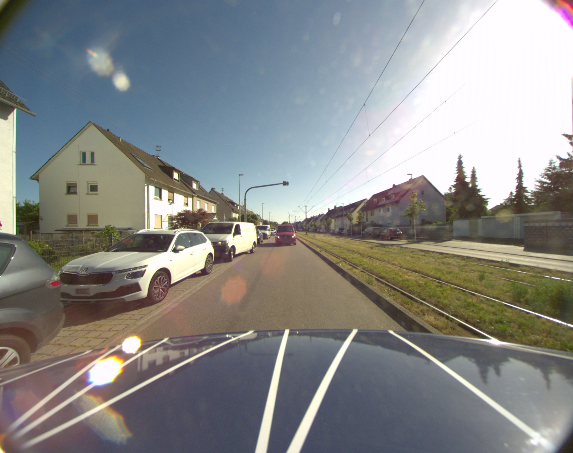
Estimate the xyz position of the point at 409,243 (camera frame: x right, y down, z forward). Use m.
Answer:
(12.83, 1.53, 21.23)

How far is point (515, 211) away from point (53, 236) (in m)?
60.1

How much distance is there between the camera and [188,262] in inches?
214

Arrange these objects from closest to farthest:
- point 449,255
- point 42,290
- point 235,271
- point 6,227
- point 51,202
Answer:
1. point 42,290
2. point 235,271
3. point 6,227
4. point 449,255
5. point 51,202

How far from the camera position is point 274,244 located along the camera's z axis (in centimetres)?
2076

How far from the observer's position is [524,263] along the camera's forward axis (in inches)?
367

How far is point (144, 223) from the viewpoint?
17305 millimetres

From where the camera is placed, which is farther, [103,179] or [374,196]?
[374,196]

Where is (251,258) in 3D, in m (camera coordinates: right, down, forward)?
(-1.99, 1.67, 11.16)

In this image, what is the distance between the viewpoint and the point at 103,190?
56.3 feet

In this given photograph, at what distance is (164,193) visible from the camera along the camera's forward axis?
66.2 feet

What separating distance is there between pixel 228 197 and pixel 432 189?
160 ft

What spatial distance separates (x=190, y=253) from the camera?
18.8 feet

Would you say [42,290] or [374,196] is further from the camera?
[374,196]

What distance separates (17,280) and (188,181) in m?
28.9

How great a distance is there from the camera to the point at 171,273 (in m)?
4.72

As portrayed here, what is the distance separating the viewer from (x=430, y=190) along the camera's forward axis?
40.0 metres

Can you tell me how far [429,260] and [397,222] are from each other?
34.8m

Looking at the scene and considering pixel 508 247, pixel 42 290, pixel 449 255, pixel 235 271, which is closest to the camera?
pixel 42 290

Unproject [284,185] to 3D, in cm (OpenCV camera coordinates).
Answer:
(-25, -391, 1817)

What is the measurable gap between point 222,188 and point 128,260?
5520 cm

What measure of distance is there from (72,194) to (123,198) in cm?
412
